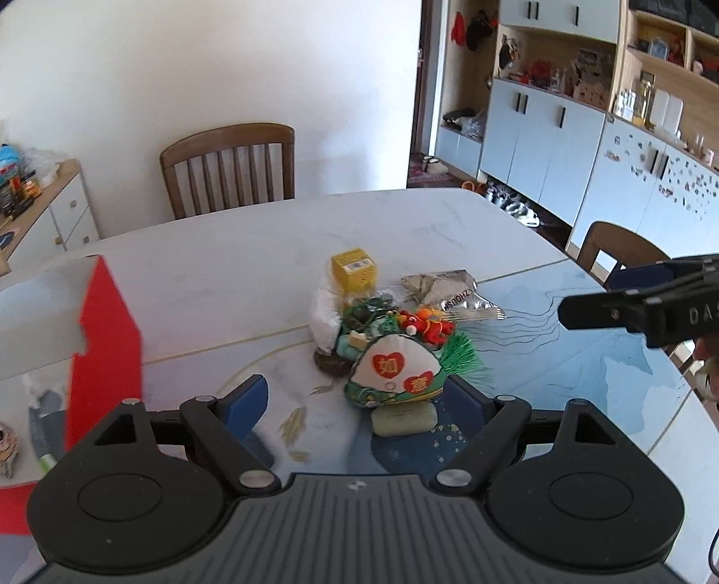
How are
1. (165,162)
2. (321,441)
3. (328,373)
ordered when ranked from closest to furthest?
(321,441)
(328,373)
(165,162)

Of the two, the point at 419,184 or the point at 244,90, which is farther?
the point at 419,184

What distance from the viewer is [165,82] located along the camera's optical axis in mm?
783

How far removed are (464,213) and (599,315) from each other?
44.6cm

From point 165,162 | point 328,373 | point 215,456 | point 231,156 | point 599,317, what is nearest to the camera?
point 215,456

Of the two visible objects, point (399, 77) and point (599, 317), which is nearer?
point (599, 317)

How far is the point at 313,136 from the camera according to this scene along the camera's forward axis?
3.730 feet

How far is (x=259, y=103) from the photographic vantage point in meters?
0.97

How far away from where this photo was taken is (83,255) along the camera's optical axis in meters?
0.43

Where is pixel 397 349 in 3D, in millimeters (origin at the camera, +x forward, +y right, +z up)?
(236, 29, -35)

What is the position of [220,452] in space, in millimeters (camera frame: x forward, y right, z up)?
(68, -32, -35)

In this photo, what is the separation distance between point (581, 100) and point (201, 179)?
7.406 feet

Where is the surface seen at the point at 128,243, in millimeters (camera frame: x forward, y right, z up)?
(451, -370, 91)

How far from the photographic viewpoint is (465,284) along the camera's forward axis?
0.33 meters

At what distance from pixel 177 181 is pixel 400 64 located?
0.92 metres

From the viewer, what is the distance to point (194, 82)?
83.2 cm

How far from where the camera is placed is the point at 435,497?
0.05 meters

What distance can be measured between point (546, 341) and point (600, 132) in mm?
1895

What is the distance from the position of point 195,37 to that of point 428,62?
8.058ft

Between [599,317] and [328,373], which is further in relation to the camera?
[328,373]

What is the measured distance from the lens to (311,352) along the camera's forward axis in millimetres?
312

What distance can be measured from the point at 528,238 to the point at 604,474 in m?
0.53

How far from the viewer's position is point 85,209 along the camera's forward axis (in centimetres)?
83.9
